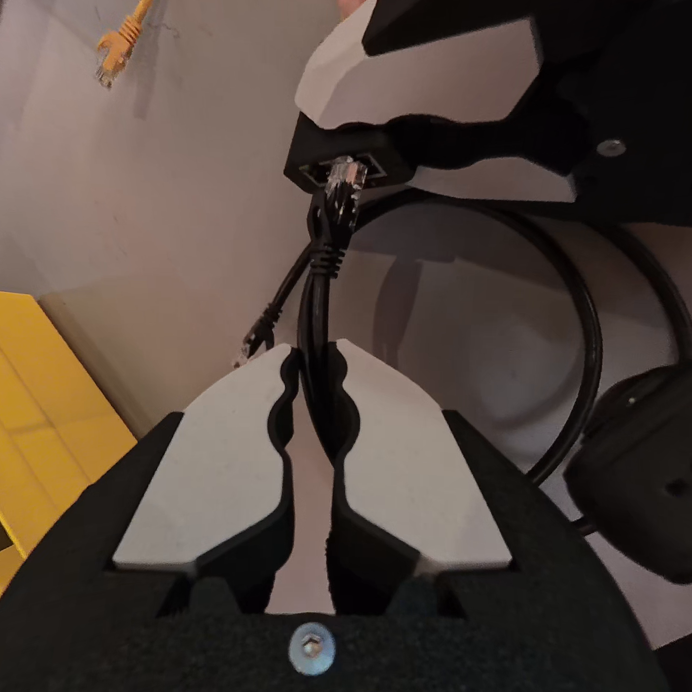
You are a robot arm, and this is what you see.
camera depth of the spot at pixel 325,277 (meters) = 0.143
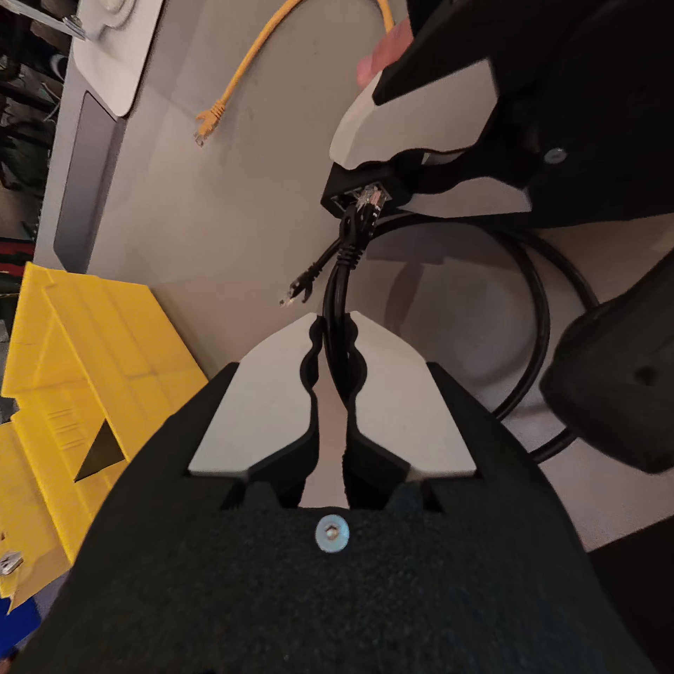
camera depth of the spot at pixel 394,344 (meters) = 0.103
